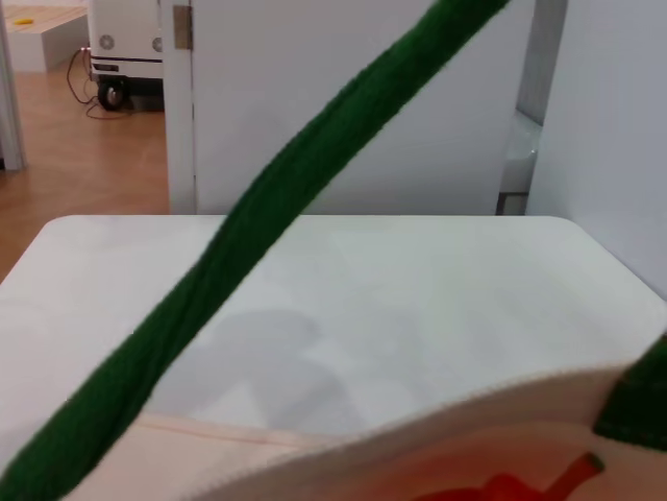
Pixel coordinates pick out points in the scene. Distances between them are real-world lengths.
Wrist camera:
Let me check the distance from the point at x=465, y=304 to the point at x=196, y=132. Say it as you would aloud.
three hundred thirty-five millimetres

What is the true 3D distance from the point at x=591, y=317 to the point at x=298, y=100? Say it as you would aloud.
three hundred sixty-one millimetres

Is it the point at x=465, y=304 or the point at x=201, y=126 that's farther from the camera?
the point at x=201, y=126

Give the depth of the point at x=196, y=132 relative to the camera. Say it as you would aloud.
six hundred sixty-six millimetres

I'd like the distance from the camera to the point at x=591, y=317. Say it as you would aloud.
five hundred thirty millimetres

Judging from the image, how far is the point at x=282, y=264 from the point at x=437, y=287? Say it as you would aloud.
one hundred forty-two millimetres

